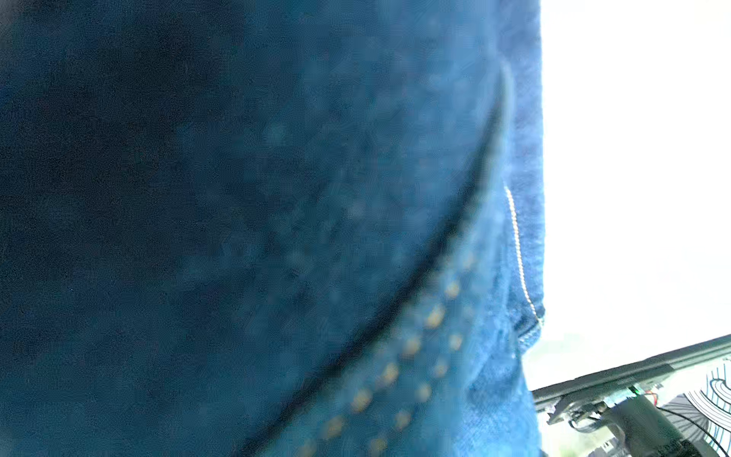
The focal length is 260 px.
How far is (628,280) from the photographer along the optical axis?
20.1 centimetres

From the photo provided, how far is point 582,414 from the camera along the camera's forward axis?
1.138 feet

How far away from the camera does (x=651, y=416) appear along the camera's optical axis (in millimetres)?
324

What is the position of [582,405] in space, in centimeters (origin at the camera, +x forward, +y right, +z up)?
(33.9, 29.5, -21.8)

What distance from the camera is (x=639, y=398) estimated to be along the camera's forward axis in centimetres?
34.1

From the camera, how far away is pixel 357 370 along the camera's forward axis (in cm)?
9.0

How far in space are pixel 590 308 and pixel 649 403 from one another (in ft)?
0.879

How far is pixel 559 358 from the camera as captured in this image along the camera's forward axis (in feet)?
0.855

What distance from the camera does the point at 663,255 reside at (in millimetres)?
189

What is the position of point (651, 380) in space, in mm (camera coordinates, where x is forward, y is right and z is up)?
(346, 395, -191)

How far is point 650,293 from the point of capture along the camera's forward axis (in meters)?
0.223

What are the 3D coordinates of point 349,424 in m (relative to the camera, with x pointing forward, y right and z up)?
(0.066, -0.003, -0.047)

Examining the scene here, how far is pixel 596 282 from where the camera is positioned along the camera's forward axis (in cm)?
19.2
